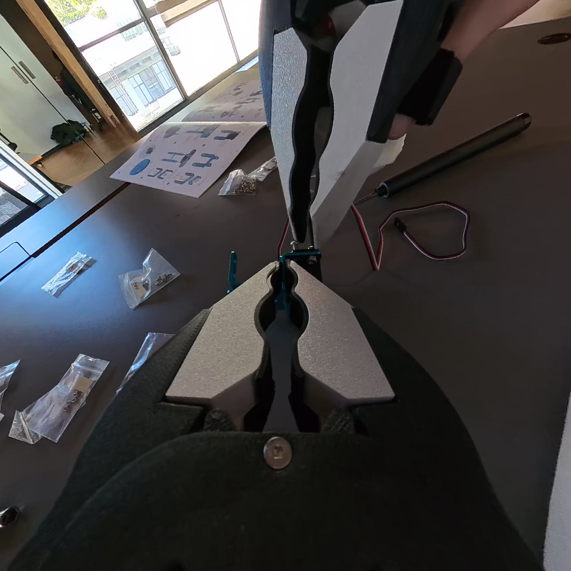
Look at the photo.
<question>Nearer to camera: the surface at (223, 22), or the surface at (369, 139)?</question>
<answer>The surface at (369, 139)</answer>
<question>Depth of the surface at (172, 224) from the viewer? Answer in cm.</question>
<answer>31.7 cm</answer>
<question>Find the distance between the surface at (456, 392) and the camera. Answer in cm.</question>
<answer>13.7 cm</answer>
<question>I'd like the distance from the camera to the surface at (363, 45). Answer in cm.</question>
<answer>9.1 cm</answer>
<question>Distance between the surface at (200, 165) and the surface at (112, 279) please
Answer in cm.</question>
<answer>22.8 cm</answer>
